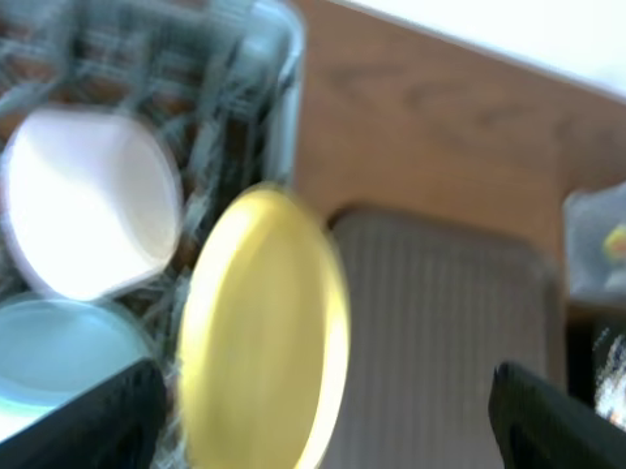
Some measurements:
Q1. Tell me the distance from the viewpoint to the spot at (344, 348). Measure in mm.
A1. 194 mm

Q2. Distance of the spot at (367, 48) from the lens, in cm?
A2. 46.9 cm

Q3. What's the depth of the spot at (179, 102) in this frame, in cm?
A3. 36.8 cm

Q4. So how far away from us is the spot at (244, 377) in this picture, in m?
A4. 0.280 m

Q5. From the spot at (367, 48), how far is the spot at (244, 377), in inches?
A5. 14.6 in

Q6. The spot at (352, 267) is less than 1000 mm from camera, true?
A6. Yep

